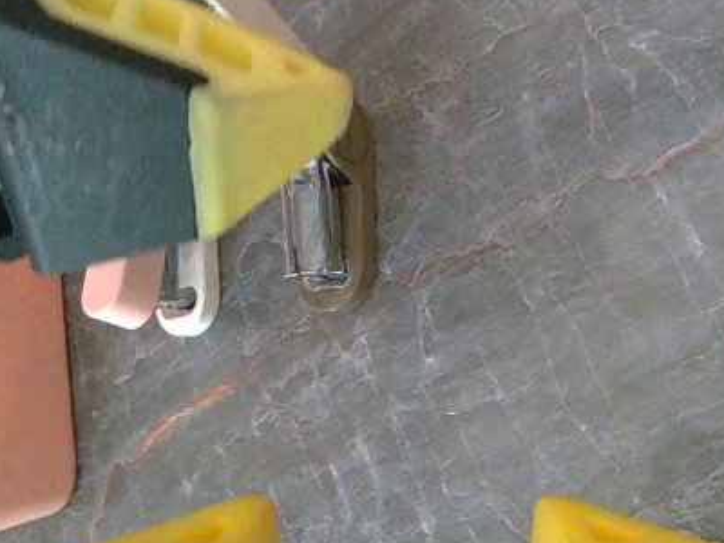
How much is the distance from the spot at pixel (600,261) to the spot at pixel (285,346)? Answer in millimeters. Roughly is fine. Answer: 109
What's the distance from my viewpoint to the spot at pixel (346,342)? Answer in millimeters. Roughly is fine. Answer: 223
Please verify whether the lens is less than 330 millimeters from the spot at pixel (285,346). (Y/N) Answer: Y
distance camera the spot at pixel (610,393)
Answer in millimeters. Roughly is fine. Answer: 171
Depth reading at the spot at pixel (565,471)? Answer in millimeters. Roughly is fine. Answer: 176
distance from camera to the spot at pixel (98,350)? Answer in millimeters. Roughly is fine. Answer: 301
